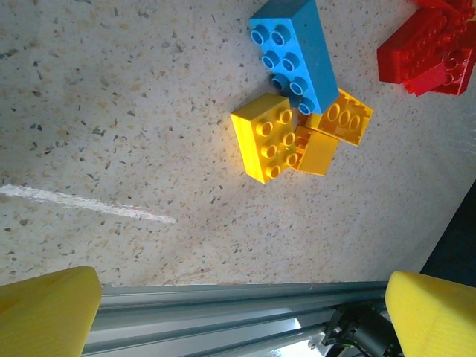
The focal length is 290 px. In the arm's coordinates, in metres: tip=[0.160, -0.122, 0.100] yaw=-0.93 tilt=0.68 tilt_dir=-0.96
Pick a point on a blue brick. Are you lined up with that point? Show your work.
Blue brick: pixel (286, 26)
Going straight down, the gripper lands at: (137, 178)
Offset right in the image ~ 0.077 m
Offset up in the image ~ 0.072 m
Image right, in the arm's axes = (cos(yaw), sin(yaw)) = (cos(-0.93), sin(-0.93)) = (0.598, -0.802)
Image up, in the arm's axes = (-sin(yaw), cos(yaw)) = (0.802, 0.598)
Move = offset right * image right + offset up * image up = 0.077 * (0.598, -0.802) + 0.072 * (0.802, 0.598) = (0.104, -0.019) m
Target = tip + move = (0.160, -0.122) + (0.104, -0.019) = (0.264, -0.141) m
Length of the move = sqrt(0.104**2 + (-0.019)**2) = 0.106 m
Lined up (within 0.02 m)? 0.106 >= 0.02, so no
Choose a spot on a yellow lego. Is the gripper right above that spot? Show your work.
Yellow lego: pixel (263, 122)
Going straight down, the gripper lands at: (137, 178)
Offset right in the image ~ 0.070 m
Offset up in the image ~ 0.023 m
Image right, in the arm's axes = (cos(yaw), sin(yaw)) = (cos(-0.93), sin(-0.93)) = (0.598, -0.802)
Image up, in the arm's axes = (-sin(yaw), cos(yaw)) = (0.802, 0.598)
Move = offset right * image right + offset up * image up = 0.070 * (0.598, -0.802) + 0.023 * (0.802, 0.598) = (0.060, -0.042) m
Target = tip + move = (0.160, -0.122) + (0.060, -0.042) = (0.220, -0.164) m
Length of the move = sqrt(0.060**2 + (-0.042)**2) = 0.073 m
Lined up (within 0.02 m)? 0.073 >= 0.02, so no
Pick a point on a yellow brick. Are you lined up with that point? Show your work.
Yellow brick: pixel (316, 148)
Going straight down, the gripper lands at: (137, 178)
Offset right in the image ~ 0.130 m
Offset up in the image ~ -0.010 m (as if seen from straight overhead; perspective puts the point's pixel above the landing spot)
Image right, in the arm's axes = (cos(yaw), sin(yaw)) = (cos(-0.93), sin(-0.93)) = (0.598, -0.802)
Image up, in the arm's axes = (-sin(yaw), cos(yaw)) = (0.802, 0.598)
Move = offset right * image right + offset up * image up = 0.130 * (0.598, -0.802) + (-0.010) * (0.802, 0.598) = (0.070, -0.110) m
Target = tip + move = (0.160, -0.122) + (0.070, -0.110) = (0.230, -0.232) m
Length of the move = sqrt(0.070**2 + (-0.110)**2) = 0.130 m
Lined up (within 0.02 m)? 0.130 >= 0.02, so no
